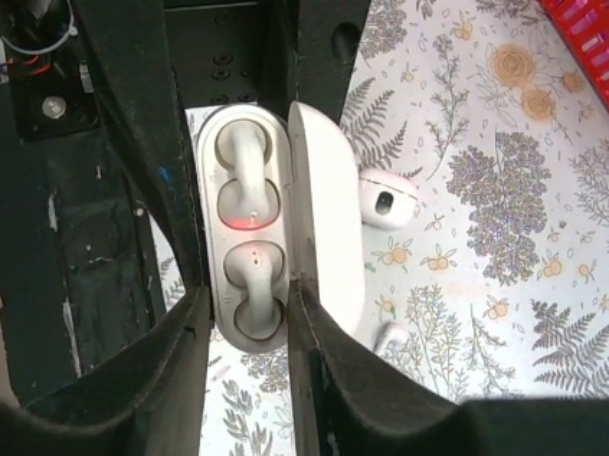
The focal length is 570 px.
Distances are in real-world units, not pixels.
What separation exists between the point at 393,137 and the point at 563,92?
15.8cm

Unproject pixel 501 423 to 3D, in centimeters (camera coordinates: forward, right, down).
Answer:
(3.4, 1.1, 1.1)

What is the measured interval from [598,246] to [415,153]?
17.3 cm

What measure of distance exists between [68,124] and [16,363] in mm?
200

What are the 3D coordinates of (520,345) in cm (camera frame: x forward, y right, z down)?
(47.9, 17.6, 9.7)

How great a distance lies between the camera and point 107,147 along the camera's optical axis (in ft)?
1.537

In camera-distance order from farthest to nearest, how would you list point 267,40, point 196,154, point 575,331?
point 575,331 → point 267,40 → point 196,154

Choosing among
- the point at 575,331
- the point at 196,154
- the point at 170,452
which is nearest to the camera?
the point at 170,452

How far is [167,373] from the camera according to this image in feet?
0.280

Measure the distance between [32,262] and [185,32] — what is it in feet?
1.150

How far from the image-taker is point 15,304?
439 mm

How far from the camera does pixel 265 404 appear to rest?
0.450 meters

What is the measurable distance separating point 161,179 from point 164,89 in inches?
0.91

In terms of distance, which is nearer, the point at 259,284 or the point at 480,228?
the point at 259,284

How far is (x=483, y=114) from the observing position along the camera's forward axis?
503mm

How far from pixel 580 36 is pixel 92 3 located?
47.7cm

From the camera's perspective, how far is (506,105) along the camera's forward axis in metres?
0.507

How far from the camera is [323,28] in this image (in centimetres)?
14.0

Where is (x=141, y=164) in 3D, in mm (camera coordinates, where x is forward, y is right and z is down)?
(151, -44, -17)

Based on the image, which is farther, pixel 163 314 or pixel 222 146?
pixel 163 314

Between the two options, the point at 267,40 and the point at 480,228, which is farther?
the point at 480,228

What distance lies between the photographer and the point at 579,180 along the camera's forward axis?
504mm

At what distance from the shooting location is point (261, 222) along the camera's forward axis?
144 mm
